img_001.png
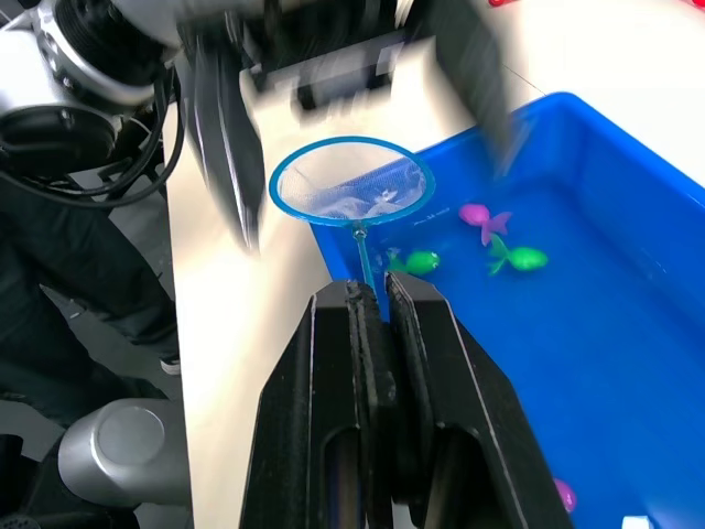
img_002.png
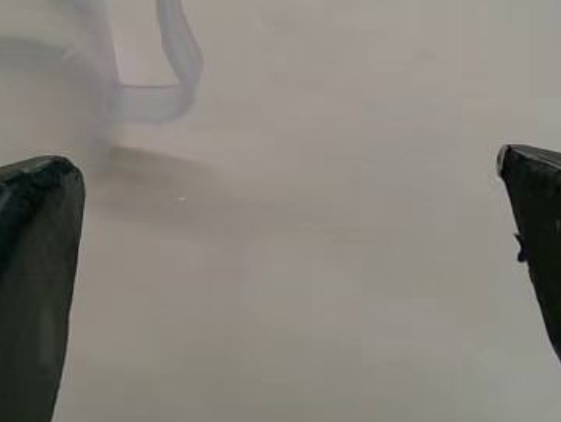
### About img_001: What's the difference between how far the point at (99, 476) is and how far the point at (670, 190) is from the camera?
By about 120mm.

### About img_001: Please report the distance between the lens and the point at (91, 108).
Its depth is about 245mm.

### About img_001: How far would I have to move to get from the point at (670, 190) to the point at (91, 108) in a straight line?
I get 325mm.

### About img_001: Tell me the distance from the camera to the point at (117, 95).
I'd estimate 241mm.

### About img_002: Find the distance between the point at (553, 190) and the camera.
About 85mm from the camera.

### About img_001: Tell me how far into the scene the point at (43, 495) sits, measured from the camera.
The point at (43, 495) sits about 351mm away.

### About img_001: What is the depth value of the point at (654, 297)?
257mm from the camera.

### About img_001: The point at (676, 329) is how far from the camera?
The point at (676, 329) sits about 244mm away.

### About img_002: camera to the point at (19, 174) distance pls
Somewhere near 79mm.

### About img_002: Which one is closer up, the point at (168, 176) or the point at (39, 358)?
The point at (39, 358) is in front.

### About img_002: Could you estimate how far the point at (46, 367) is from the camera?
Looks like 77mm.

